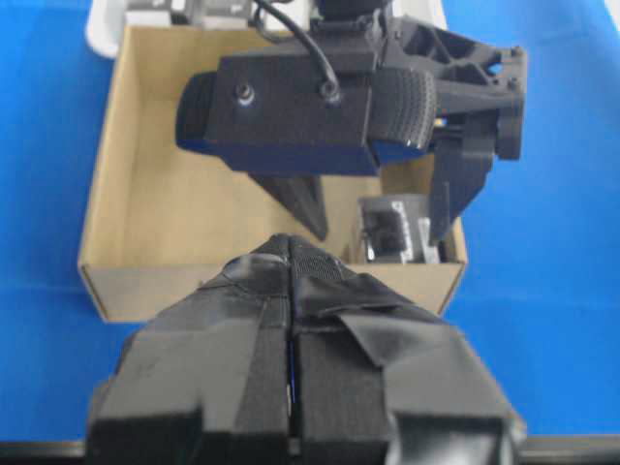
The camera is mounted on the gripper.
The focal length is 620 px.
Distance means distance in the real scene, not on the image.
Distance from pixel <17, 322> to pixel <573, 431>? Reply in plain English. Answer: I'd say 0.353m.
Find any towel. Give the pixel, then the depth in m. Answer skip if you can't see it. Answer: skip
What depth would a depth sensor at the camera report for pixel <287, 221>? Reply in plain English. Answer: About 0.446m from the camera.
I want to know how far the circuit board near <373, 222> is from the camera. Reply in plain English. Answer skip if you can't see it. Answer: skip
How far is the box near <392, 230> from me, looking through this camera? Reply in plain English. Answer skip if you can't see it. Answer: The box near <392, 230> sits about 0.386m away.
